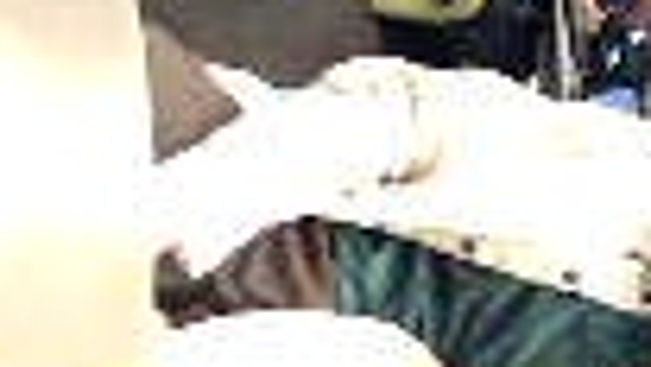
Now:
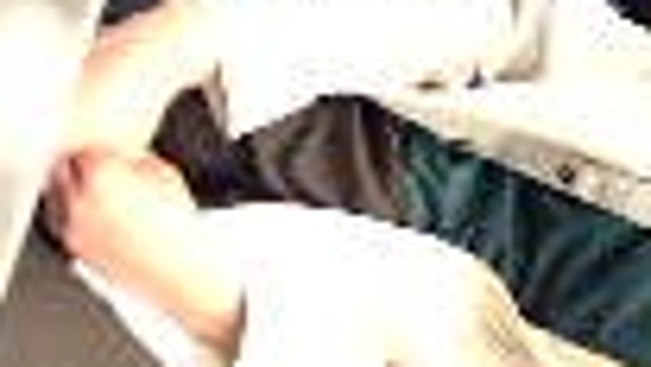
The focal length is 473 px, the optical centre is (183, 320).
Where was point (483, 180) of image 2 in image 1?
[400, 260]
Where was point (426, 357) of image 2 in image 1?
out of view
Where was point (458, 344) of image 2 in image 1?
out of view
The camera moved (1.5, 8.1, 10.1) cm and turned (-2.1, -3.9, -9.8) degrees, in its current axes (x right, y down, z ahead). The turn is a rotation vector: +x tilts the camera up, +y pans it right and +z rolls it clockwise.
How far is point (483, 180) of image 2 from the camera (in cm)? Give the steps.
Same point in image 1: (400, 260)
Lens distortion: too large to triangulate
Depth by eye ≈ 36.1 cm
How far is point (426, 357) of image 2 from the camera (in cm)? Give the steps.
Same point in image 1: out of view, so can't triangulate
Depth by eye ≈ 35.8 cm
